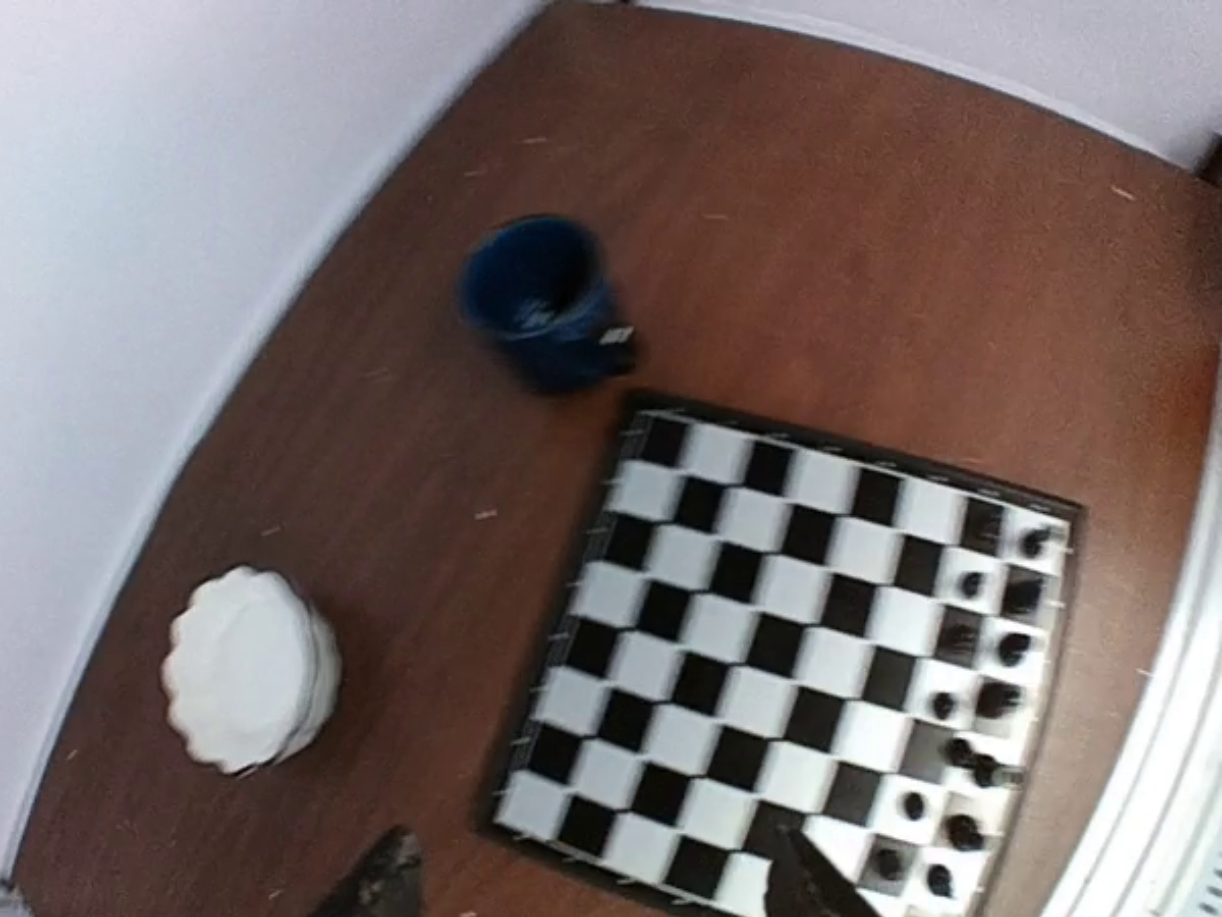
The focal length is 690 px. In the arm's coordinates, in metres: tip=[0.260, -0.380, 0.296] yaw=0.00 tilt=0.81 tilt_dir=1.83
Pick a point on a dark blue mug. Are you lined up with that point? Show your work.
Dark blue mug: pixel (536, 294)
Spot straight below the gripper: (727, 783)
Error right in the picture ≈ -0.109 m
Error up in the picture ≈ 0.310 m
Picture right, in the arm's axes = (cos(yaw), sin(yaw)) = (cos(0.00), sin(0.00)) = (1.000, 0.000)
Picture up, in the arm's axes = (-sin(yaw), cos(yaw)) = (0.000, 1.000)
Move = error right × picture right + error up × picture up = -0.109 × (1.000, 0.000) + 0.310 × (0.000, 1.000) = (-0.109, 0.310) m
Goal = tip + move = (0.260, -0.380) + (-0.109, 0.310) = (0.151, -0.070) m
Length of the move = √((-0.109)² + 0.310²) = 0.329 m
Lined up (within 0.02 m)? 0.329 ≥ 0.02, so no
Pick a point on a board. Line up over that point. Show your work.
Board: pixel (776, 646)
Spot straight below the gripper: (727, 783)
Error right in the picture ≈ 0.028 m
Error up in the picture ≈ 0.071 m
Picture right, in the arm's axes = (cos(yaw), sin(yaw)) = (cos(0.00), sin(0.00)) = (1.000, 0.000)
Picture up, in the arm's axes = (-sin(yaw), cos(yaw)) = (0.000, 1.000)
Move = error right × picture right + error up × picture up = 0.028 × (1.000, 0.000) + 0.071 × (0.000, 1.000) = (0.028, 0.071) m
Goal = tip + move = (0.260, -0.380) + (0.028, 0.071) = (0.288, -0.309) m
Length of the move = √(0.028² + 0.071²) = 0.076 m
Already lined up (within 0.02 m)? 0.076 ≥ 0.02, so no
